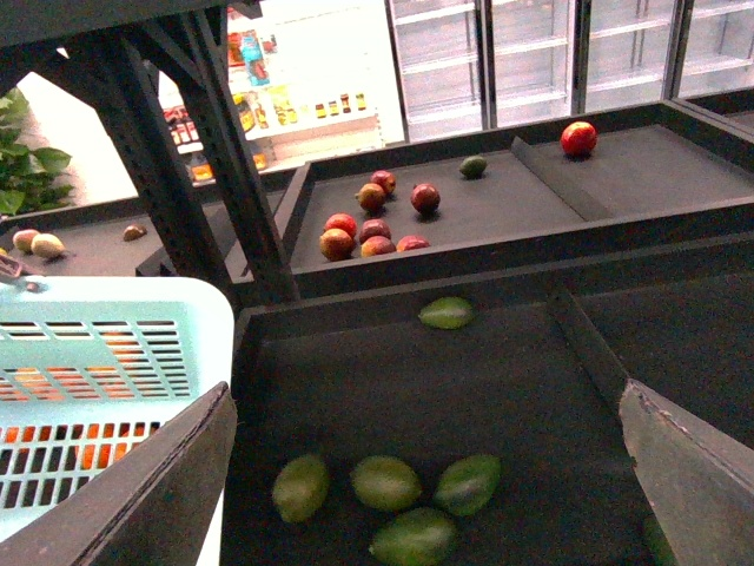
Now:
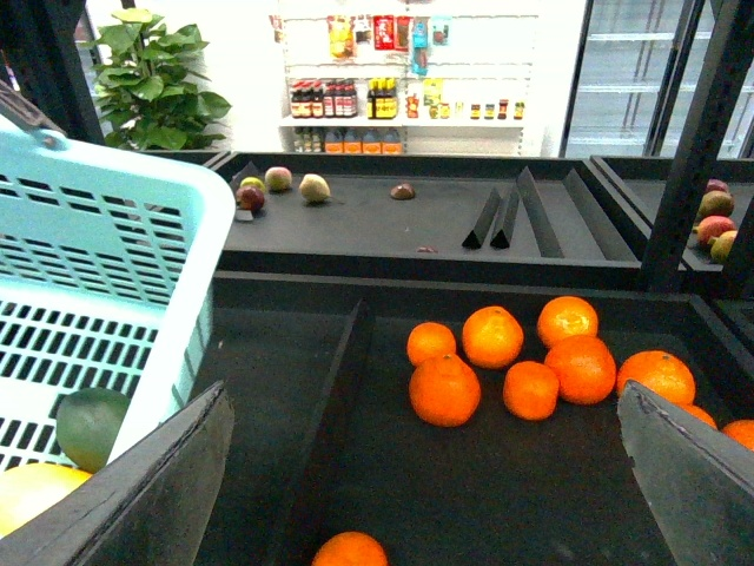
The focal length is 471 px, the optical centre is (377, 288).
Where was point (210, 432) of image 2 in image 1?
on the gripper
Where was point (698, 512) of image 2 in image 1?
on the gripper
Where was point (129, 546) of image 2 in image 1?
on the gripper
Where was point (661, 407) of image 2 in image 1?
on the gripper
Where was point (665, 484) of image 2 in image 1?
on the gripper
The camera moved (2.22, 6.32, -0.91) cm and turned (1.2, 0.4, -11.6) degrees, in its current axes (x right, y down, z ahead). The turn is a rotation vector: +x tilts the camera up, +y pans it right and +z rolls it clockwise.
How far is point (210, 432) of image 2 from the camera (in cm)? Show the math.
Same point in image 1: it moves with the camera, so can't triangulate
Depth by eye ≈ 8.8 cm
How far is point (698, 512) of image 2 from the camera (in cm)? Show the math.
Same point in image 1: it moves with the camera, so can't triangulate
Depth by eye ≈ 7.8 cm
